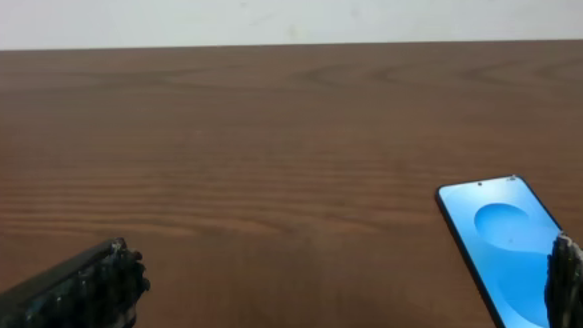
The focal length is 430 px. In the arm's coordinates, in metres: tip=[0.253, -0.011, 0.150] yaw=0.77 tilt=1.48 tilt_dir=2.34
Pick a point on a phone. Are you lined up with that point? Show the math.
Phone: pixel (501, 246)
Going straight down, the gripper lands: below the picture
Offset right in the picture ≈ 0.102 m
Offset up in the picture ≈ 0.142 m
Picture right, in the arm's axes = (cos(yaw), sin(yaw)) = (cos(0.77), sin(0.77)) = (0.718, 0.696)
Picture up, in the arm's axes = (-sin(yaw), cos(yaw)) = (-0.696, 0.718)
Move = offset right × picture right + offset up × picture up = 0.102 × (0.718, 0.696) + 0.142 × (-0.696, 0.718) = (-0.026, 0.173) m
Goal = tip + move = (0.253, -0.011) + (-0.026, 0.173) = (0.227, 0.162) m
Length of the move = √((-0.026)² + 0.173²) = 0.175 m
Lined up (within 0.02 m)? 0.175 ≥ 0.02, so no
